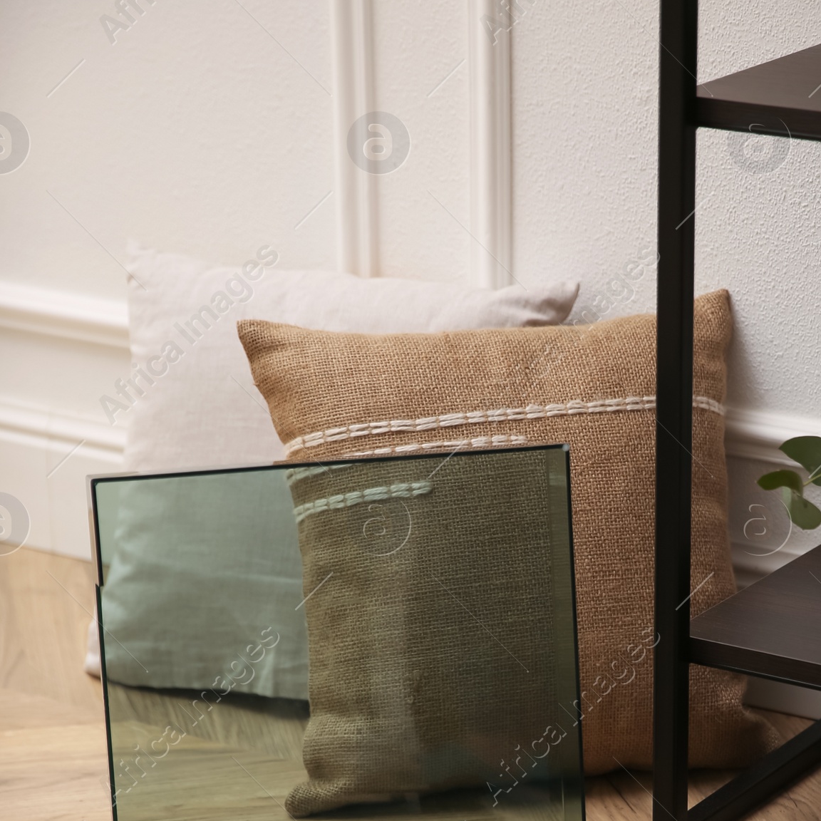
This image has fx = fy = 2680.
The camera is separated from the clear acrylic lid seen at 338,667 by 177 cm.
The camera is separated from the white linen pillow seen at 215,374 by 224 cm.
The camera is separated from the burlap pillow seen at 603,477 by 204 cm.
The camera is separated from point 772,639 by 190 cm.
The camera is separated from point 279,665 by 173 cm.
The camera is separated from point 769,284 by 211 cm.
